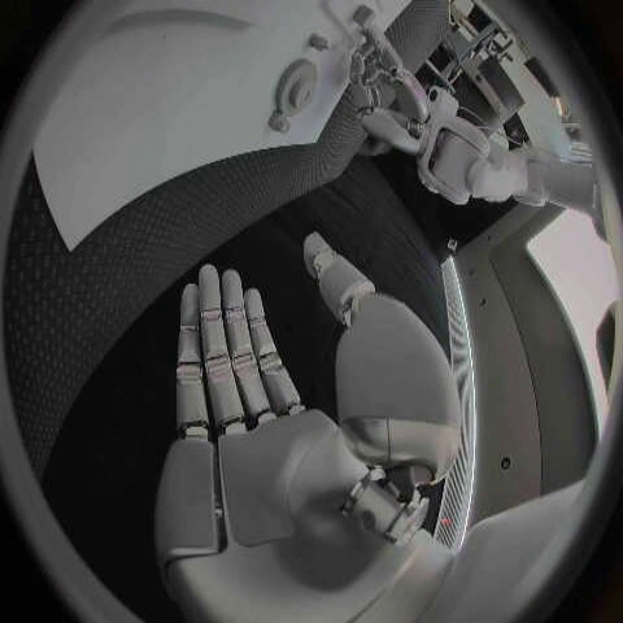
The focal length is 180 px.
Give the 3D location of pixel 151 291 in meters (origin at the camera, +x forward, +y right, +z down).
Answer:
(0.180, -0.211, -0.021)

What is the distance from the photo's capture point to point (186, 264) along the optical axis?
0.738 ft

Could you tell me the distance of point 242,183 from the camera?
219 mm

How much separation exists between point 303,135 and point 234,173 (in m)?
0.142

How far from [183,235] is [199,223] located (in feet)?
0.083

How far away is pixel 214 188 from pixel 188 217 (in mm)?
43

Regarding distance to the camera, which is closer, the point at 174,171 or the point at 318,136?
the point at 174,171

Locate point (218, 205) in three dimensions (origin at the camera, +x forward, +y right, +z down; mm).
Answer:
(209, -123, -117)

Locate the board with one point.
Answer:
(169, 117)

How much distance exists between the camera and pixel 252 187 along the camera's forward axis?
248mm

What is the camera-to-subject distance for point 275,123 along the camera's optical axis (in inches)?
6.38

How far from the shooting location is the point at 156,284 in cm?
18.5

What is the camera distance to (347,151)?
49.7 cm

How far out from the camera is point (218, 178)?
17.2cm

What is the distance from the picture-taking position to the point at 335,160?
0.484 metres

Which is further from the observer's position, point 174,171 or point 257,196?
point 257,196

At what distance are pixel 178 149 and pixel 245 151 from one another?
0.313 feet
